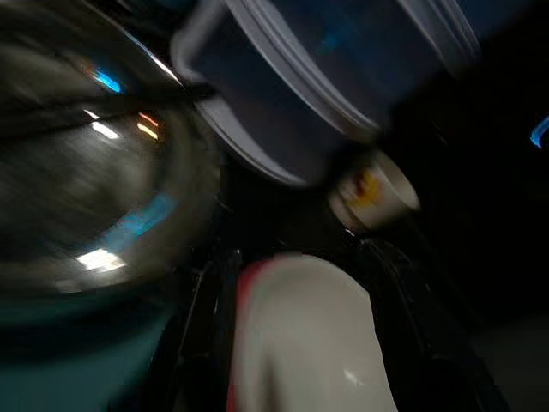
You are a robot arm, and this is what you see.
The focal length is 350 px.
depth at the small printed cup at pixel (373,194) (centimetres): 41.4
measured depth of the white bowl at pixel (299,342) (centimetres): 23.2
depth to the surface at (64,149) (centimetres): 16.8
